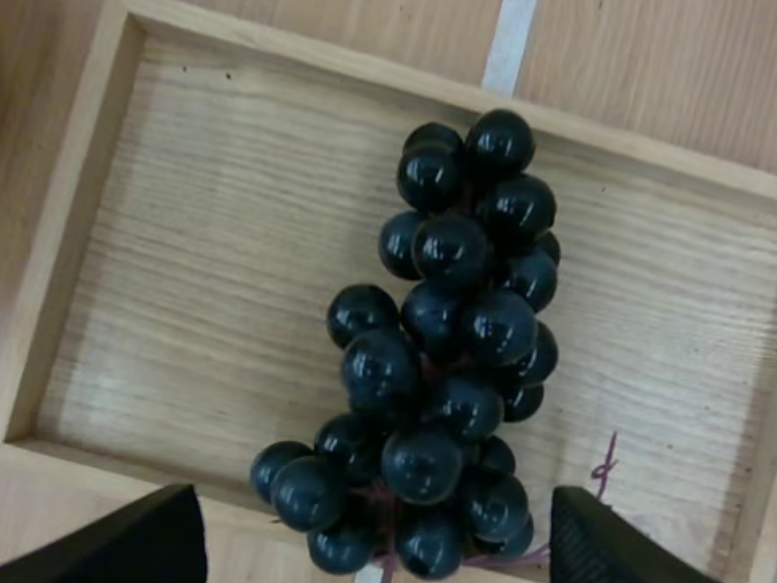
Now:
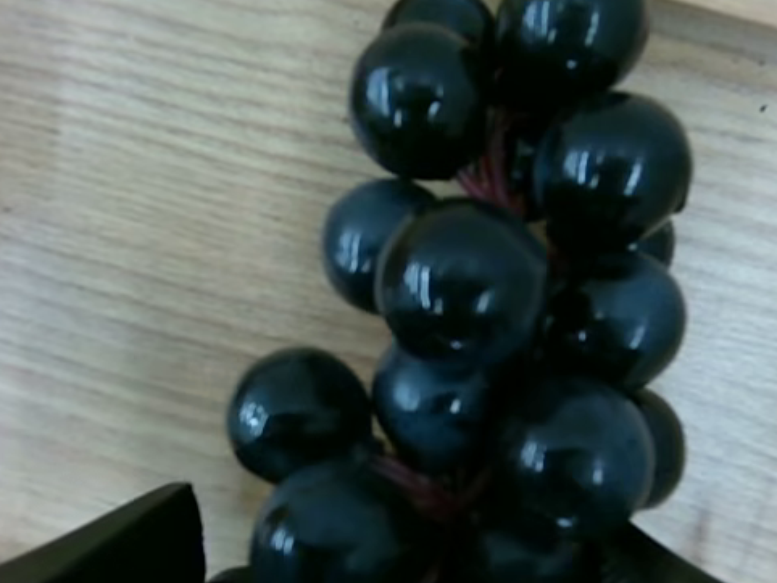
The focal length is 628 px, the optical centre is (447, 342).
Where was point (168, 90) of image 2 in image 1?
[281, 170]
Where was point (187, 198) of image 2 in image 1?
[287, 228]
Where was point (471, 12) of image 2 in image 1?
[452, 136]
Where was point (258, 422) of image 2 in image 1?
[344, 315]
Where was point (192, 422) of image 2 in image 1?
[278, 360]
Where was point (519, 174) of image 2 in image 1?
[478, 211]
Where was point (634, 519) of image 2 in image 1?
[544, 423]
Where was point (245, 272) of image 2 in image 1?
[317, 271]
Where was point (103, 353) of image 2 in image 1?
[228, 317]
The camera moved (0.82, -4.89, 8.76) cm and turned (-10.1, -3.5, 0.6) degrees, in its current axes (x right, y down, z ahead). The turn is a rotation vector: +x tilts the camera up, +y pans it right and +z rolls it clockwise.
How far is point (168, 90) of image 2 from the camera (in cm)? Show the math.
Same point in image 1: (281, 170)
Lens distortion: small
With the camera's turn undone = (281, 170) rotated by (10.1, 3.5, -0.6) degrees = (309, 49)
Shift in x = 309 - 168 = 141 px
Pixels from centre = 309 - 447 = -138 px
Depth = (focal length · move right - pixels from centre · move ahead) / shift = (628 · 0.82 - (-138) · 8.76) / 141 = (514.96 - (-1208.88)) / 141 = 1723.84 / 141 = 12.2 cm
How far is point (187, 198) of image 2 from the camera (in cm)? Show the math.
Same point in image 1: (287, 228)
Lens distortion: small
With the camera's turn undone = (287, 228) rotated by (10.1, 3.5, -0.6) degrees = (319, 113)
Shift in x = 319 - 187 = 132 px
Pixels from centre = 319 - 447 = -128 px
Depth = (focal length · move right - pixels from centre · move ahead) / shift = (628 · 0.82 - (-128) · 8.76) / 132 = (514.96 - (-1121.28)) / 132 = 1636.24 / 132 = 12.4 cm
